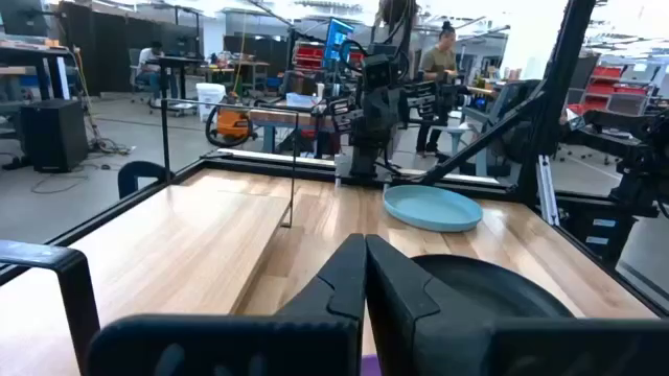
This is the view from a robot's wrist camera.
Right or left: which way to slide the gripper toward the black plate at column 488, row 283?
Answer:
Right
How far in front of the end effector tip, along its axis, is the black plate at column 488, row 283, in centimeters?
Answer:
Approximately 26.0 cm
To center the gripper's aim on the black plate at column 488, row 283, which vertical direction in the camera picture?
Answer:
Down
